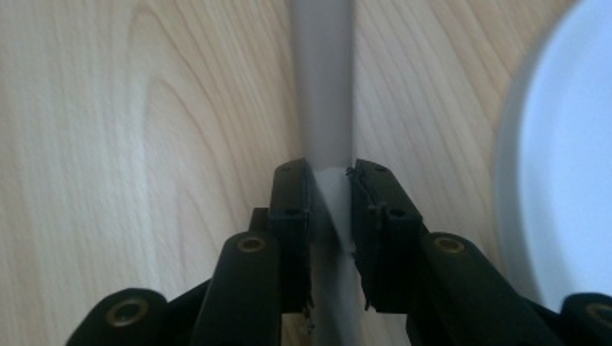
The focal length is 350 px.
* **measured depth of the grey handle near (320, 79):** 99 mm.
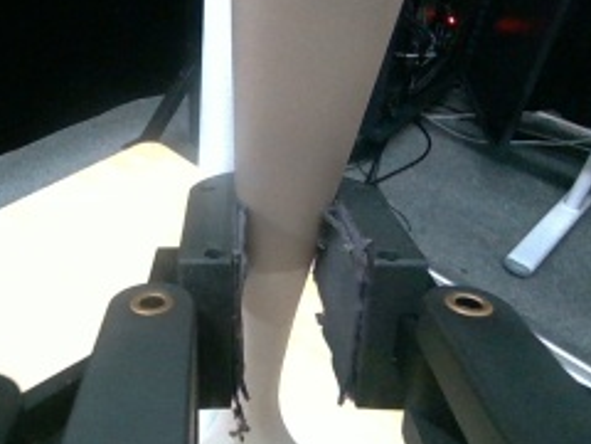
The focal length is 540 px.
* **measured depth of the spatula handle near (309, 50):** 69 mm.
